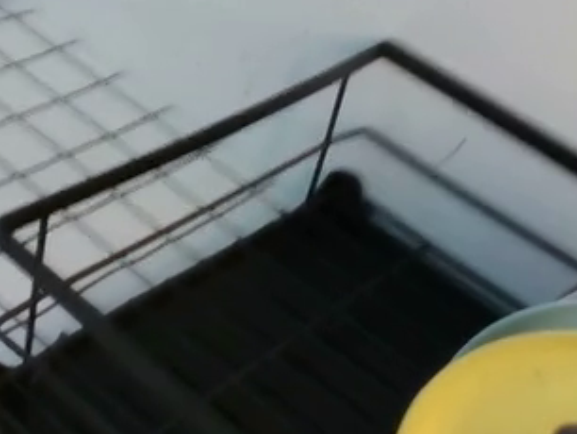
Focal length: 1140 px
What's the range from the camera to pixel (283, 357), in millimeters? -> Approx. 601 millimeters
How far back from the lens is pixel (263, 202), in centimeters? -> Approx. 70.5 centimeters
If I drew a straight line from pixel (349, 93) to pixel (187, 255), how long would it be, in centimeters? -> Approx. 13.8 centimeters
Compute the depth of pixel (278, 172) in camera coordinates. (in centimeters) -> Approx. 69.7 centimeters
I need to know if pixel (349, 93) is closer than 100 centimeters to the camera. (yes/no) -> Yes
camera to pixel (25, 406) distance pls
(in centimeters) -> Approx. 51.9 centimeters
